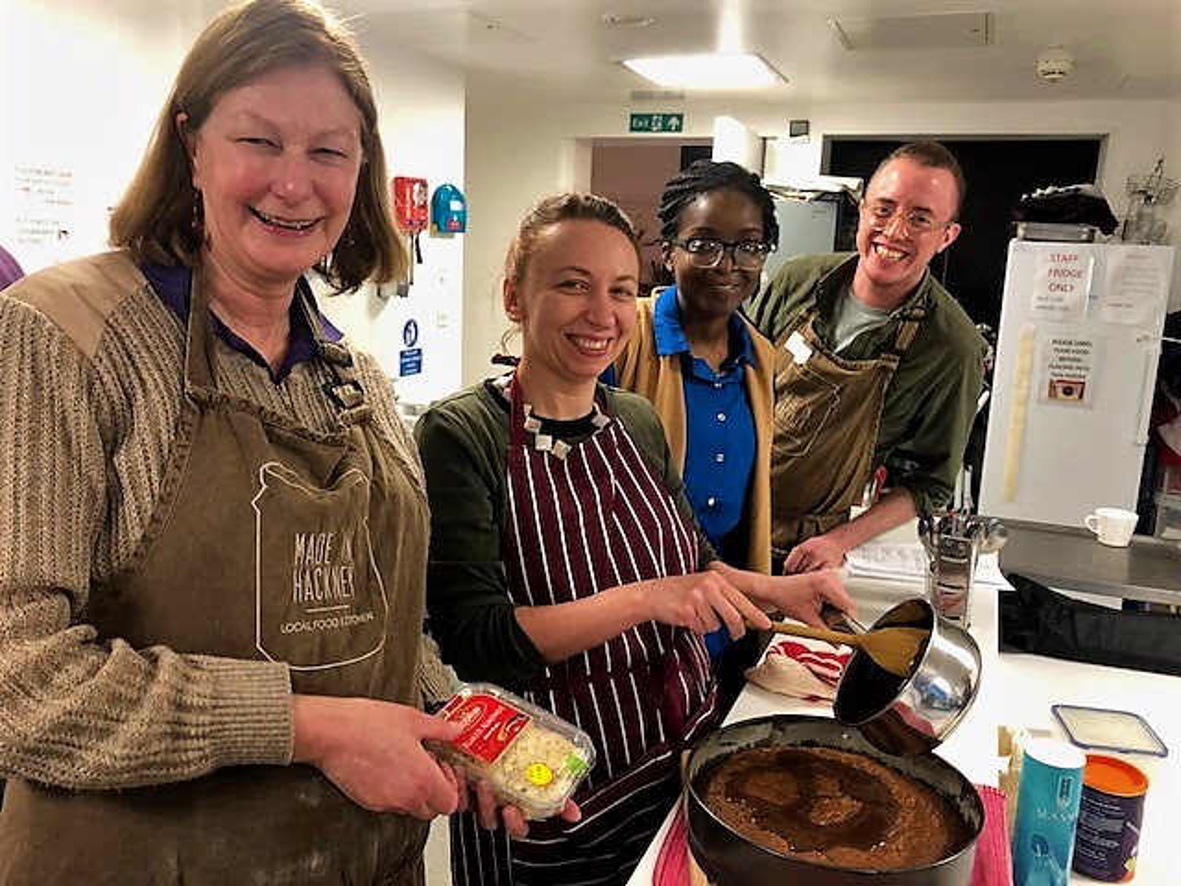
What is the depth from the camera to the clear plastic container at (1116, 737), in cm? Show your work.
Edges: (1051, 707), (1167, 757)
Real size parallel to the image plane ≈ 16.2 cm
Size in the image = √((1167 - 1051)² + (757 - 707)²) = 126 px
Focal length ≈ 970 px
Depth = focal length · real size / size in the image = 970 · 16.2 / 126 = 124.7 cm
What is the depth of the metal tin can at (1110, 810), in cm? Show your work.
Edges: (1118, 758), (1103, 882)
Real size parallel to the image plane ≈ 13.4 cm
Size in the image = √((1118 - 1103)² + (882 - 758)²) = 125 px
Depth = focal length · real size / size in the image = 970 · 13.4 / 125 = 104.0 cm
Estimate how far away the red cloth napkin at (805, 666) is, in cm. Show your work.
Edges: (746, 672), (836, 694)
Real size parallel to the image plane ≈ 14.2 cm
Size in the image = √((836 - 746)² + (694 - 672)²) = 93 px
Depth = focal length · real size / size in the image = 970 · 14.2 / 93 = 148.1 cm
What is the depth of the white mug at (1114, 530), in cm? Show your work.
Edges: (1084, 523), (1137, 523)
Real size parallel to the image plane ≈ 13.6 cm
Size in the image = 1137 - 1084 = 53 px
Depth = focal length · real size / size in the image = 970 · 13.6 / 53 = 248.9 cm
